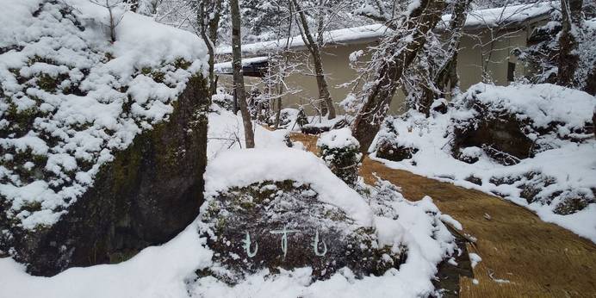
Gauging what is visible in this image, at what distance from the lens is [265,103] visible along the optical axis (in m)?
10.5

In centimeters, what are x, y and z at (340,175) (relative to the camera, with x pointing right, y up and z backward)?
(58, -36, -451)

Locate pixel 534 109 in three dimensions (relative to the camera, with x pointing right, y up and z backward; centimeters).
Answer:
(477, 79, -669)

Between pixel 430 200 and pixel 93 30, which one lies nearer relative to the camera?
pixel 93 30

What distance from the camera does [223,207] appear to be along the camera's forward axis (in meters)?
3.43

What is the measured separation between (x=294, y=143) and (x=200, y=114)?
16.1ft

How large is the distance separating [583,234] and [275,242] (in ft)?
13.6

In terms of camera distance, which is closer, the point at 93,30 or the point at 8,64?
the point at 8,64

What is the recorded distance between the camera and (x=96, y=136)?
293cm

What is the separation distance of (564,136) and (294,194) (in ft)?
19.6

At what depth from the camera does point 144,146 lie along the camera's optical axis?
10.3 ft

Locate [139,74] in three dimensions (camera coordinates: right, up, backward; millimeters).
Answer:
(-1537, 721, -3209)

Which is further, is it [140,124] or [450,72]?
[450,72]

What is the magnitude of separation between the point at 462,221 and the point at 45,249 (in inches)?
198

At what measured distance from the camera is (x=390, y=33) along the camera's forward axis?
579cm

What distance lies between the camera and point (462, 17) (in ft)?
30.7

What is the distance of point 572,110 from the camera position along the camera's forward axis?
646 cm

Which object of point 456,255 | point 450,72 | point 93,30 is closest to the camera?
point 93,30

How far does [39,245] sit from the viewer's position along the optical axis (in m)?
2.57

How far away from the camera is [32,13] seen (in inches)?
110

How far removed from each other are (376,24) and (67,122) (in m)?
11.6

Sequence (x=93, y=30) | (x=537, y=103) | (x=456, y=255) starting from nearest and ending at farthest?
(x=93, y=30)
(x=456, y=255)
(x=537, y=103)

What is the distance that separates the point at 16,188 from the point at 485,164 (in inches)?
306
